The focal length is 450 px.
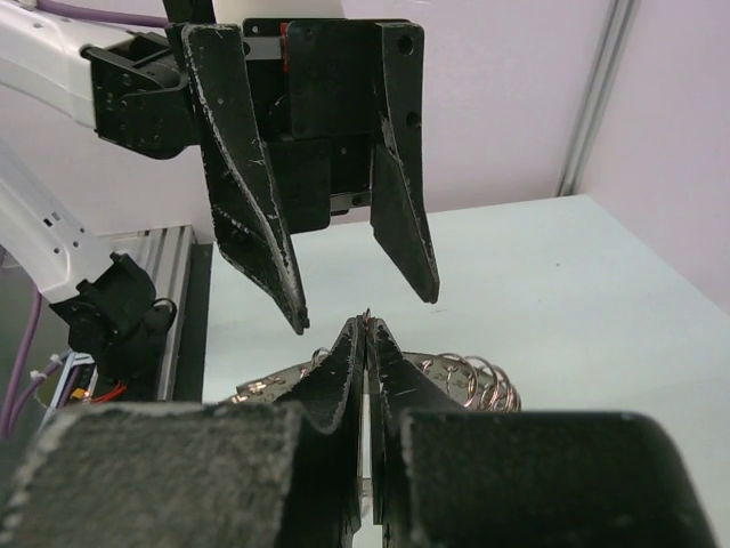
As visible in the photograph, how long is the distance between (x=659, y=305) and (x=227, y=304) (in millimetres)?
617

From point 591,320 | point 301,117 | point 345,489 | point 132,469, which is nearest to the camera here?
point 132,469

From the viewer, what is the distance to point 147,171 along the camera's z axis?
0.70 m

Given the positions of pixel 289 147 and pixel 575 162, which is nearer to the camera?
pixel 289 147

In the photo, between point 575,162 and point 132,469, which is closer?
point 132,469

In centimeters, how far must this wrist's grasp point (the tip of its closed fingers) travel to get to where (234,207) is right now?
10.1

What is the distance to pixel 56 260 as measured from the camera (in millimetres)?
418

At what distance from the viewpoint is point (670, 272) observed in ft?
2.25

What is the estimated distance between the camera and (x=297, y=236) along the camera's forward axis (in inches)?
29.71

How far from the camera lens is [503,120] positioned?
768mm

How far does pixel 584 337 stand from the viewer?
587mm

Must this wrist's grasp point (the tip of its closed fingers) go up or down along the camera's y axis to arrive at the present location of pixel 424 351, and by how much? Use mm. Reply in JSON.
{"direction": "down", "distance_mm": 77}

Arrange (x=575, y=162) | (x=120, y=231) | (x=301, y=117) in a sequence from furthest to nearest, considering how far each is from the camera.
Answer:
(x=575, y=162) → (x=120, y=231) → (x=301, y=117)

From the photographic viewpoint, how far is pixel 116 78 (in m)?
0.28

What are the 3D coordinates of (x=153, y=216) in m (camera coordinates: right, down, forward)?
(-0.365, -0.101, 0.747)

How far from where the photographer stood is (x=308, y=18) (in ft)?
0.63

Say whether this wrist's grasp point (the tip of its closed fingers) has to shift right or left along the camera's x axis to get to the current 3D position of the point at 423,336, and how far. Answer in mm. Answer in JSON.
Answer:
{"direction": "right", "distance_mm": 71}

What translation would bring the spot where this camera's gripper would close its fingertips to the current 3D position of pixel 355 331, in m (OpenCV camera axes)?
(-0.003, -0.001, -0.021)

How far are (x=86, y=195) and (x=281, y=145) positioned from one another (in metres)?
0.65

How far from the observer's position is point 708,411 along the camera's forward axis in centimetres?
49.8

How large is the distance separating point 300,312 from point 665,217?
0.72 metres

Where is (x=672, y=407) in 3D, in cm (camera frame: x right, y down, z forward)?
(34.6, 14.9, 50.4)

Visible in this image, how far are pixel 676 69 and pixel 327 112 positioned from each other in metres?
0.67

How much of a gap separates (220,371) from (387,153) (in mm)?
420

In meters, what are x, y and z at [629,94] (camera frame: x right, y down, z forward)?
(0.423, -0.298, 0.721)

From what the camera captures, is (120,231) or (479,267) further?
(120,231)
